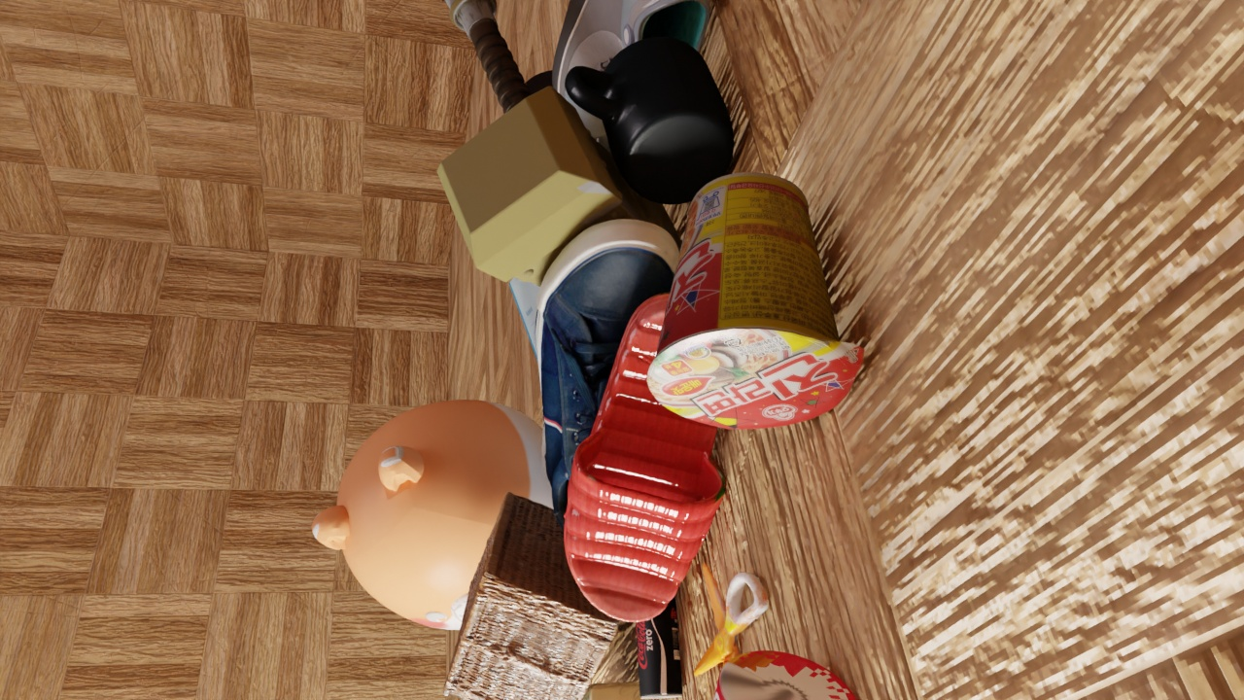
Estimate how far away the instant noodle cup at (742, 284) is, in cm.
47.1
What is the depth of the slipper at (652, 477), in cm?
59.8
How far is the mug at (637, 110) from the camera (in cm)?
61.8
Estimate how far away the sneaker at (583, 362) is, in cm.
65.3
